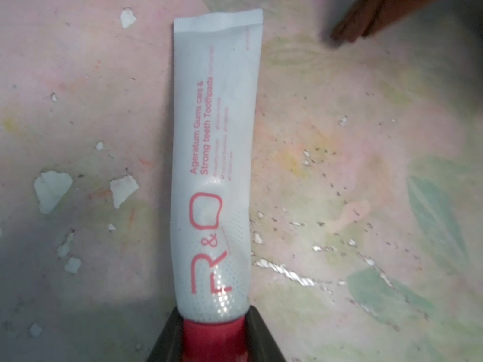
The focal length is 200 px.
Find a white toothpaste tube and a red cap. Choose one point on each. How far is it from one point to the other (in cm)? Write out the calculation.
White toothpaste tube: at (219, 39), depth ≈ 10.9 cm
Red cap: at (211, 342), depth ≈ 7.4 cm
Offset in the image plane ≈ 12.8 cm
Depth offset = 10.9 − 7.4 = 3.5 cm
Total distance = √(offset in the image plane² + depth offset²) = √(12.8² + 3.5²) = 13.3 cm
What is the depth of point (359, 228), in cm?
10.9
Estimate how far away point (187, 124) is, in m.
0.10
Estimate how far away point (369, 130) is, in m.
0.12
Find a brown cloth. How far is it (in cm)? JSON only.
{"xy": [369, 15], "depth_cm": 10.6}
